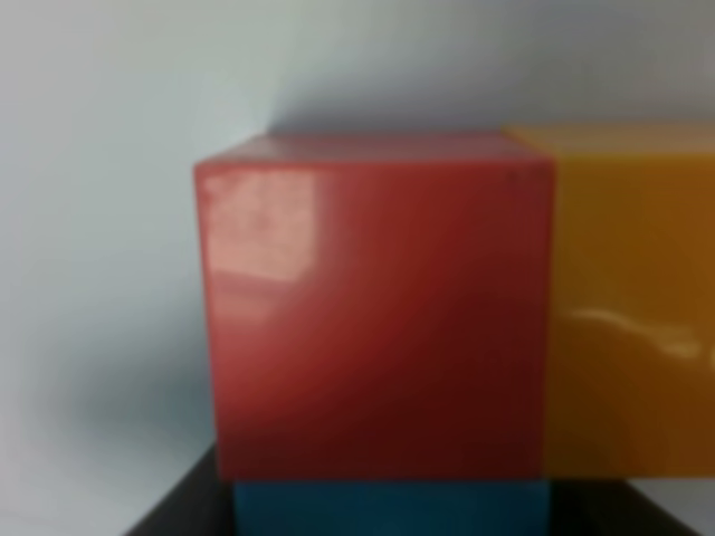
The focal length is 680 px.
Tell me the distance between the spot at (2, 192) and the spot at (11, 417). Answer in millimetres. 50 millimetres
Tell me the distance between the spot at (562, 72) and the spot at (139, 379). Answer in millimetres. 106 millimetres
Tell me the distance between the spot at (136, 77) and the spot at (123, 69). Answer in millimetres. 3 millimetres
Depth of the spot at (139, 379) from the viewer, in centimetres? 15 centimetres
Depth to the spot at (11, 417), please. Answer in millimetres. 152 millimetres
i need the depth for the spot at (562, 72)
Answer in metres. 0.13 metres
